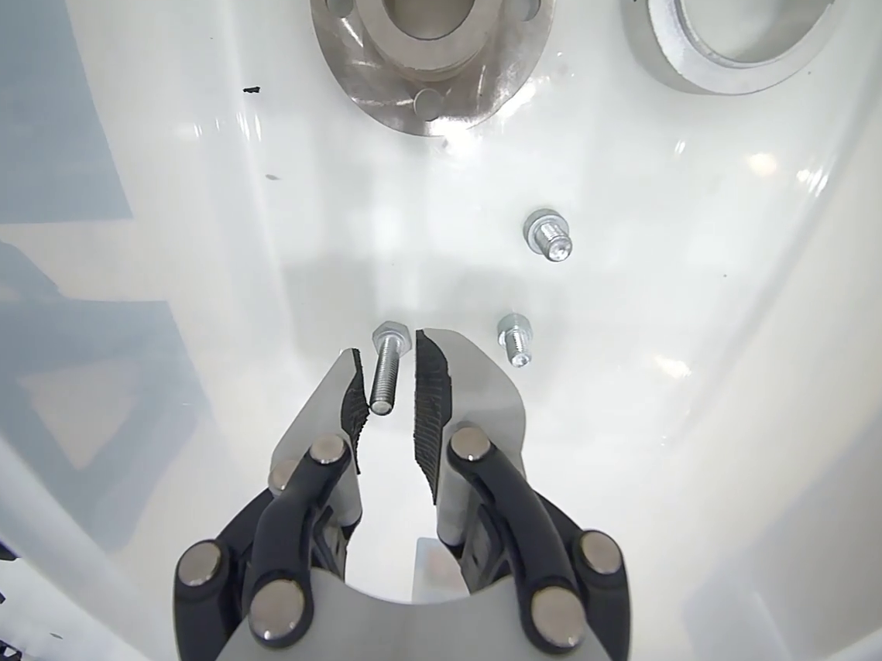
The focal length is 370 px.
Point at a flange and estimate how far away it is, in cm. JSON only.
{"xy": [421, 70], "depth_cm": 7.5}
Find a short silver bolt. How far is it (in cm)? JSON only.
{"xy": [514, 330], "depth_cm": 13.4}
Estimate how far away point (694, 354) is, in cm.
14.1
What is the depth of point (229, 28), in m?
0.091
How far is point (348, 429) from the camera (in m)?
0.100
